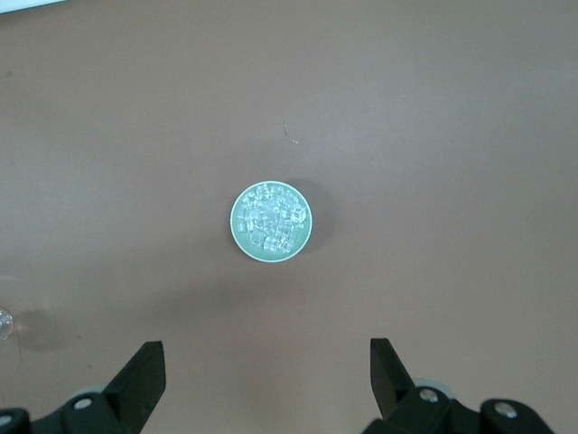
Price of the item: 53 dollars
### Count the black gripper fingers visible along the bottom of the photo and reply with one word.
Two

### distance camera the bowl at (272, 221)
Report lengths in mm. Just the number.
596

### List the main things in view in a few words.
bowl, clear cubes, gripper fingers, clear object at left edge

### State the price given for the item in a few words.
53 dollars

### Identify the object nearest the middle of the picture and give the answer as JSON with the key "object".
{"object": "bowl"}

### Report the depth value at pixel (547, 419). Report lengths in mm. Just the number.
660

